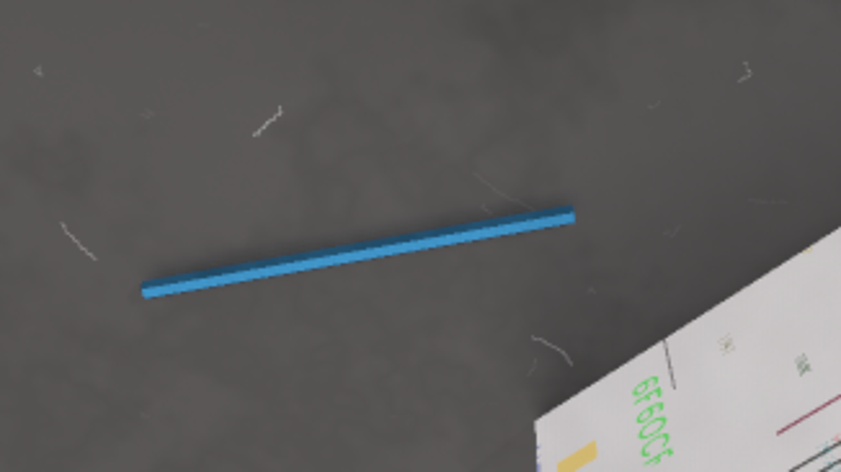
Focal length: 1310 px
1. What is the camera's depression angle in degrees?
About 66°
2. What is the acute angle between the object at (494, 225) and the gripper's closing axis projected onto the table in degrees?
About 10°
